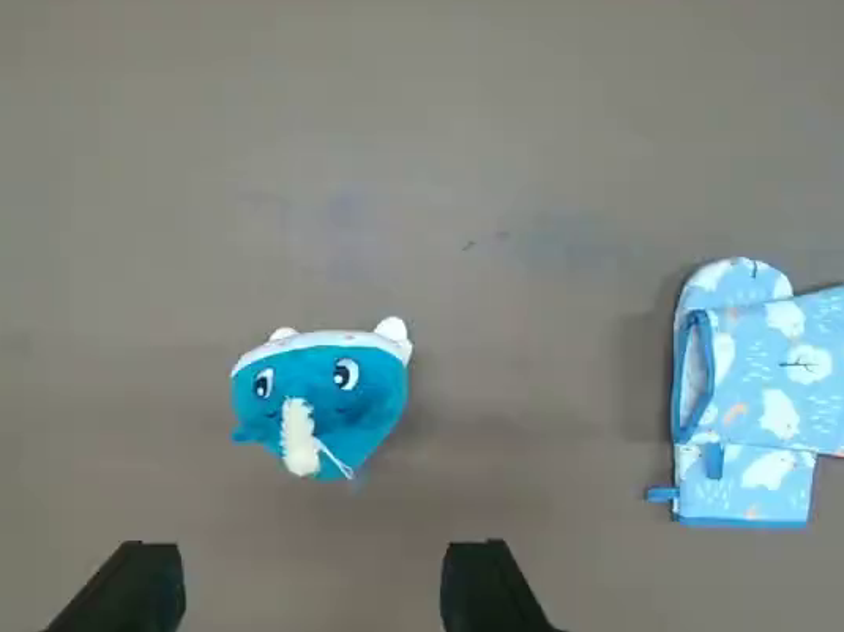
(1) Measure the width of the small blue doll from the image. Give it in cm. Number only.
Solution: 13.3
(2) Tell me: the oven mitt or the small blue doll, which is nearer the camera?
Solution: small blue doll
(3) I need the actual distance from the table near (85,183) to the small blue doll near (316,396), not the on-screen one. Give it in cm. Number only.
Solution: 35.5
